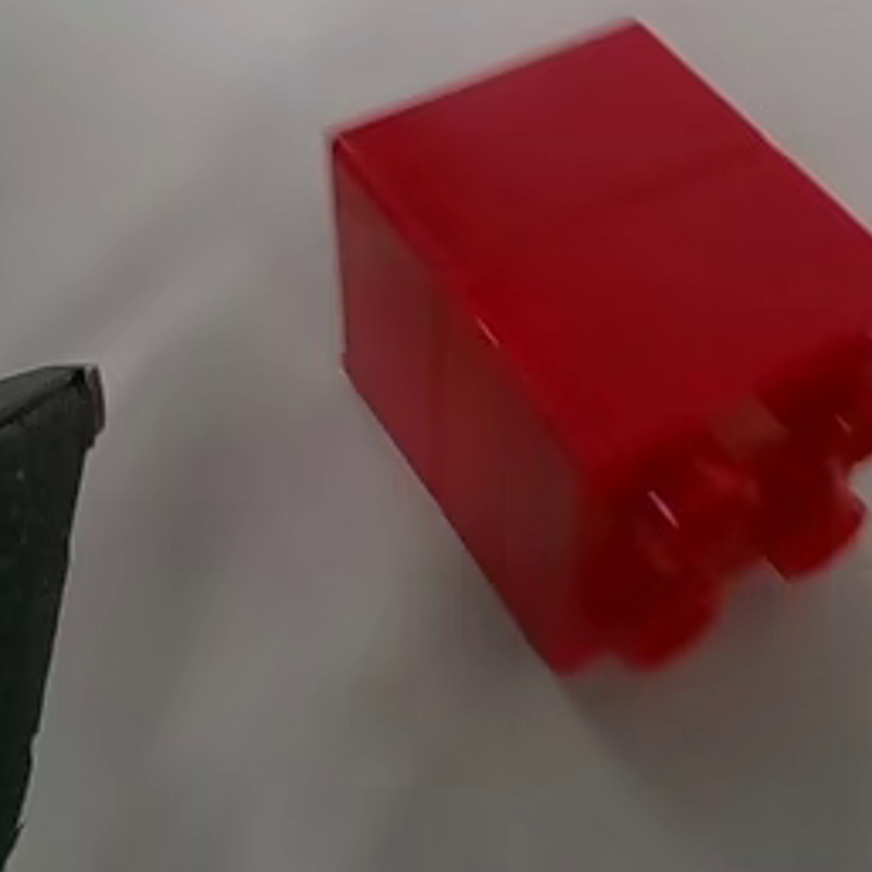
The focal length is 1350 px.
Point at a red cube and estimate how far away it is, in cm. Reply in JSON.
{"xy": [629, 340], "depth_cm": 10.2}
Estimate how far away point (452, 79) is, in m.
0.16
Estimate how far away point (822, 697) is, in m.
0.12
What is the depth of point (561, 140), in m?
0.12
